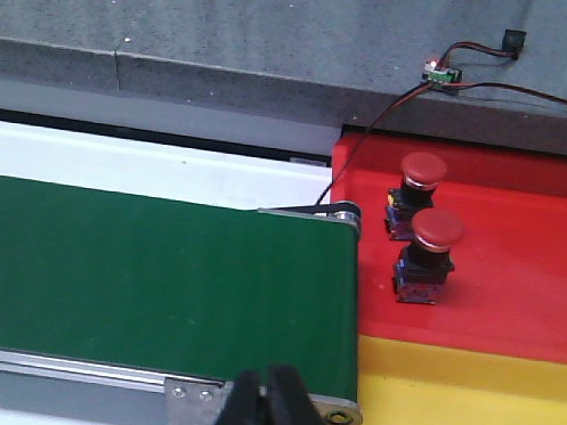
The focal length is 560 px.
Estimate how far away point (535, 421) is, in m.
0.392
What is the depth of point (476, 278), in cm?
48.6
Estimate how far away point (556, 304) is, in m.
0.470
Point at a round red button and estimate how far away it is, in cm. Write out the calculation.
Location: (438, 228)
Edge pixels: (420, 211), (453, 244)
Apparent size = √((453 − 420)² + (244 − 211)²) = 47 px
Physical size ≈ 3.6 cm
Depth = focal length × physical size / apparent size = 560 × 3.6 / 47 = 42.9 cm
